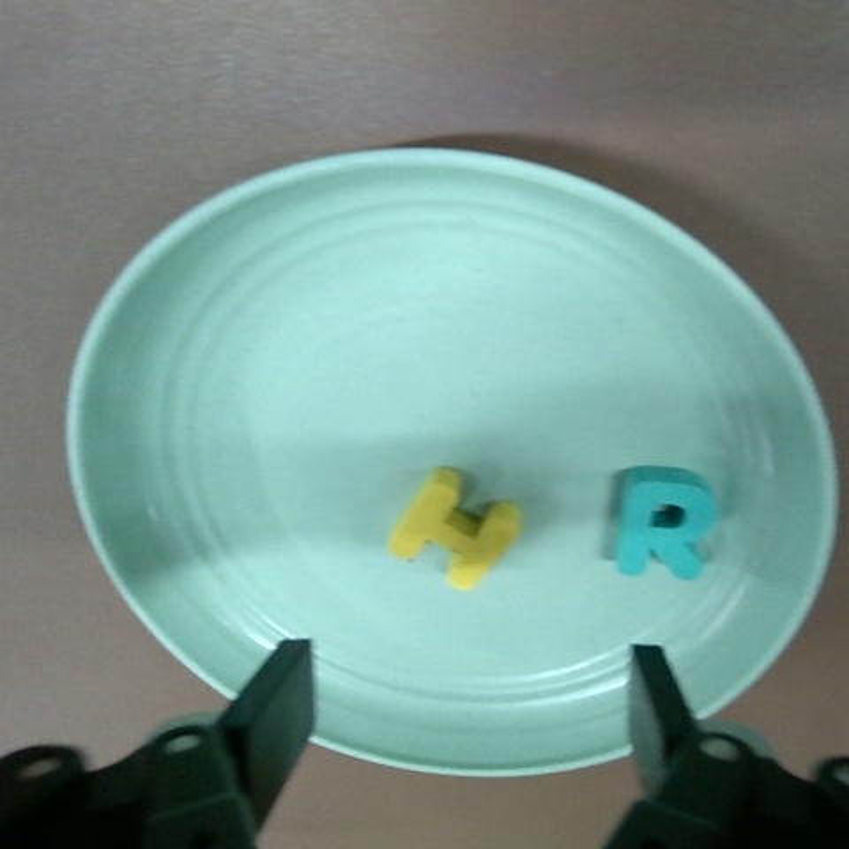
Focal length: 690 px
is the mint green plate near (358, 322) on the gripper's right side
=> No
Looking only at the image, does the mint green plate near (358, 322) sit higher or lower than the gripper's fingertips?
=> Higher
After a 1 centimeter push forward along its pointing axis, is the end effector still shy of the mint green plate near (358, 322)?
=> Yes
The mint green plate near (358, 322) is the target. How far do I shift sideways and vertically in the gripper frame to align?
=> 3.1 cm to the left, 8.9 cm up
